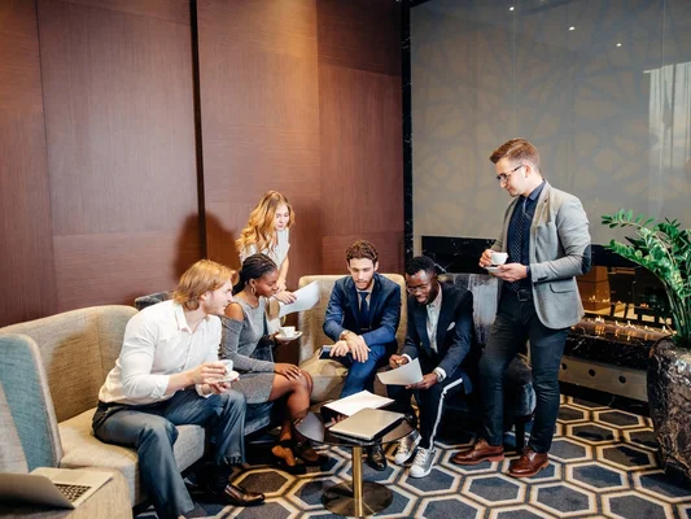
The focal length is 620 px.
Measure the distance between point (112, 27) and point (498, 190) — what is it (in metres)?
2.93

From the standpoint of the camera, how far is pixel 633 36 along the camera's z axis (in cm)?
400

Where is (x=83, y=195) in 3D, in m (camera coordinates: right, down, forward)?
(-1.52, -0.37, 3.62)

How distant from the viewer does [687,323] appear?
9.60 ft

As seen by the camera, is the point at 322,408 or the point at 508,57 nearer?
the point at 322,408

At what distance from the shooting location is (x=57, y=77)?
11.4 feet

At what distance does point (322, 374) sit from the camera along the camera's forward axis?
11.3 feet

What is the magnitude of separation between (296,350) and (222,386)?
1.90m

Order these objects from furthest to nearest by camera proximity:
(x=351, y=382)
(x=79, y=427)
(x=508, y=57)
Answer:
1. (x=508, y=57)
2. (x=351, y=382)
3. (x=79, y=427)

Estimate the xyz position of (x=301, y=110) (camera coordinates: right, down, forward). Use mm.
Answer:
(-323, -1091, 4550)

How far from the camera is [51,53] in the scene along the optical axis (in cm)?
345

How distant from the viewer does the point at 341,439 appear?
255 centimetres

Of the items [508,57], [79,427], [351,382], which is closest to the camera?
[79,427]

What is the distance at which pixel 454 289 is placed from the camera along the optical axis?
333 cm

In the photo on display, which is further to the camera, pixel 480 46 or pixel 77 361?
pixel 480 46

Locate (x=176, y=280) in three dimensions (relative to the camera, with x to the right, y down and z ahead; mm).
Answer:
(-1107, 141, 4089)

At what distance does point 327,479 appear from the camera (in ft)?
10.2

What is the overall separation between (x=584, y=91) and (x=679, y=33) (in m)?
0.67

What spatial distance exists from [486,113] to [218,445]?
10.9ft

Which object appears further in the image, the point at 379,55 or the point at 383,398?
the point at 379,55

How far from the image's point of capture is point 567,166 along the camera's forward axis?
4.40m

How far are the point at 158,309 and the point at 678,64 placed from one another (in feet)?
11.2

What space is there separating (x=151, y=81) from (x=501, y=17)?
8.73ft
